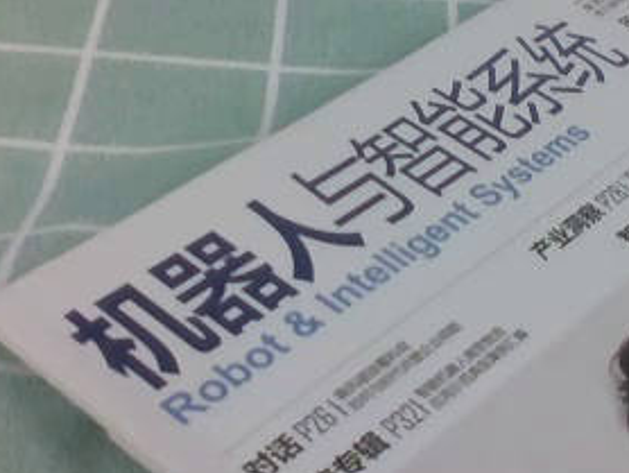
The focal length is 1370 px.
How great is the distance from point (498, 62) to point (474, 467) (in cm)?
13.3

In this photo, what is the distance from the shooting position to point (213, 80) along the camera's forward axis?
0.360 metres

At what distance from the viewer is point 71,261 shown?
0.940ft

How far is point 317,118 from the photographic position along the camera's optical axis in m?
0.328

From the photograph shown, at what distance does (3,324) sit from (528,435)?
10.4 cm

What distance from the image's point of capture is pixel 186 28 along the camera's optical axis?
37.9 centimetres

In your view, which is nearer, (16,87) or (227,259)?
(227,259)

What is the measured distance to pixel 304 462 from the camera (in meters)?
0.251

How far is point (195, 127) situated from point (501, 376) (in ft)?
0.375

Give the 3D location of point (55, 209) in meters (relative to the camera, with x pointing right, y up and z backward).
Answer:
(-0.058, 0.006, -0.316)

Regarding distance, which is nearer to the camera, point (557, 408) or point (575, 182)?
point (557, 408)

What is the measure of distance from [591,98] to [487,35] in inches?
1.39

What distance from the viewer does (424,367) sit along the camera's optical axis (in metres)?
0.269

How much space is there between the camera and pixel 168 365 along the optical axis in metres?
0.266

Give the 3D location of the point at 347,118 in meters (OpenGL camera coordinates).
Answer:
(0.008, 0.028, -0.329)

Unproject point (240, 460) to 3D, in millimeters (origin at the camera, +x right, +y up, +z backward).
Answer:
(-13, -41, -250)

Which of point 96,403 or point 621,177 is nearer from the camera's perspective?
point 96,403

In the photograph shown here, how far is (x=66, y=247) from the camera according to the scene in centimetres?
30.5

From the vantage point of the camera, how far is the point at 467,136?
326 mm

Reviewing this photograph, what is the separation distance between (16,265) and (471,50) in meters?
0.129

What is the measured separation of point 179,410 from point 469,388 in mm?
56
